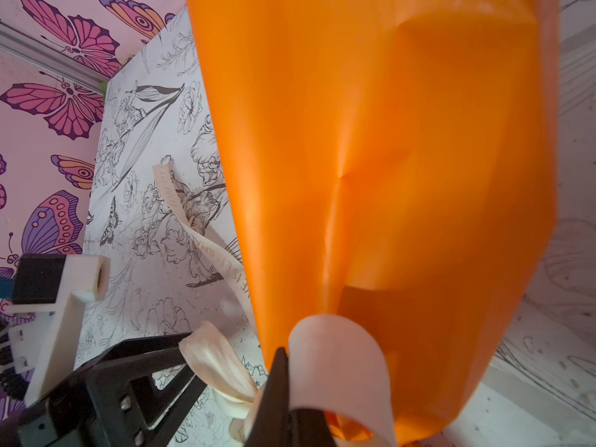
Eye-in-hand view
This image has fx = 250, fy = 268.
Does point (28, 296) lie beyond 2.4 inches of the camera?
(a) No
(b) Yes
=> b
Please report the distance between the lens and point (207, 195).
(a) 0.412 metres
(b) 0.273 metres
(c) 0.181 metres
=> b
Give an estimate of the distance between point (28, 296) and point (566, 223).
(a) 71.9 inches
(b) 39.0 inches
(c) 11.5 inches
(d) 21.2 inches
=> c
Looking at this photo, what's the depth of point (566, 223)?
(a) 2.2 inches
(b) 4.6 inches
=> b
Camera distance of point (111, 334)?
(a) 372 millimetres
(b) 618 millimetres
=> a
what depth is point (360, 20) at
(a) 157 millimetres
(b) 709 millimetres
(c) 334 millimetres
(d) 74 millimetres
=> d
